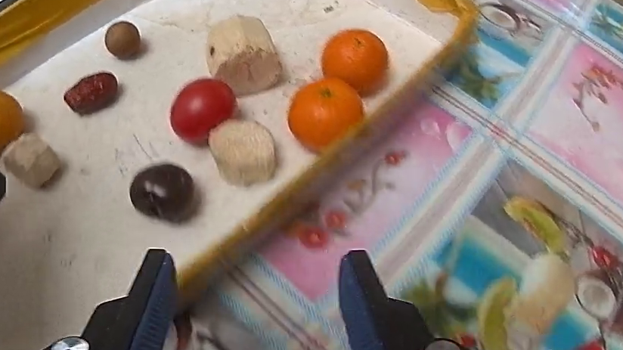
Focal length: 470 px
Q: What does the red fruit at x=203, y=102 measure across? (Unit: centimetres)
A: My estimate is 3.3 centimetres.
Q: What distance separates the red fruit at x=203, y=102 from the smaller brown round fruit at x=123, y=40? (Unit: centimetres)
A: Roughly 7.9 centimetres.
